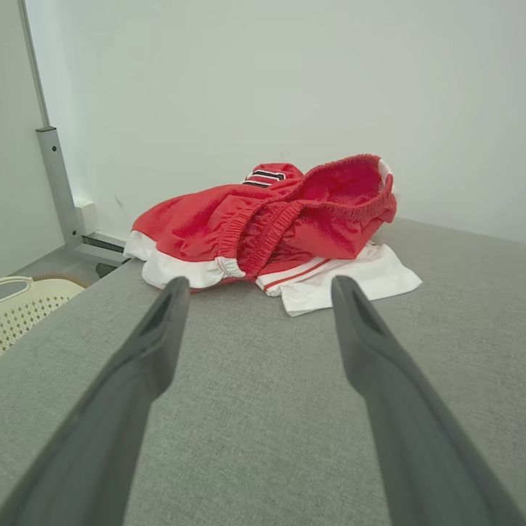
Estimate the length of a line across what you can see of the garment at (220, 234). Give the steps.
Actual size ≈ 28.4 cm
Opposite edges: (126, 243), (392, 218)
Size in the image = √((392 - 126)² + (243 - 218)²) = 267 px
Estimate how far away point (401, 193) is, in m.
0.647
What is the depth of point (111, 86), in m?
0.800
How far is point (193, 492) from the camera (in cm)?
19.6
